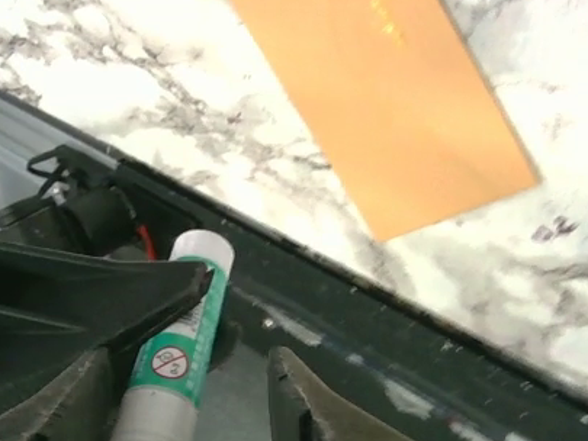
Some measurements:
**Question:** If the hand keeps moving straight where it points, how far until the fingertips are level with the envelope?
**Answer:** 21.7 cm

**Question:** Tell me the sideways distance I'd have to cover to line up with the envelope.
**Answer:** 9.4 cm right

